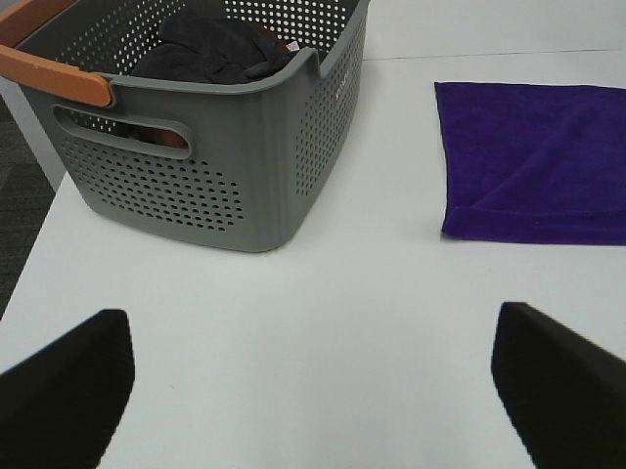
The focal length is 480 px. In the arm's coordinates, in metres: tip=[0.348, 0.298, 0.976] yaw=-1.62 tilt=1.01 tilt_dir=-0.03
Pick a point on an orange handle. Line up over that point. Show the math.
Orange handle: pixel (54, 73)
Going straight down, the gripper lands: below the picture
Error right in the picture ≈ -0.176 m
Error up in the picture ≈ 0.229 m
Picture right, in the arm's axes = (cos(yaw), sin(yaw)) = (cos(-1.62), sin(-1.62)) = (-0.049, -0.999)
Picture up, in the arm's axes = (-sin(yaw), cos(yaw)) = (0.999, -0.049)
Move = error right × picture right + error up × picture up = -0.176 × (-0.049, -0.999) + 0.229 × (0.999, -0.049) = (0.237, 0.165) m
New position = tip + move = (0.348, 0.298) + (0.237, 0.165) = (0.585, 0.463) m
Length of the move = √(0.237² + 0.165²) = 0.289 m
Lined up to begin with (within 0.02 m)? 0.289 ≥ 0.02, so no
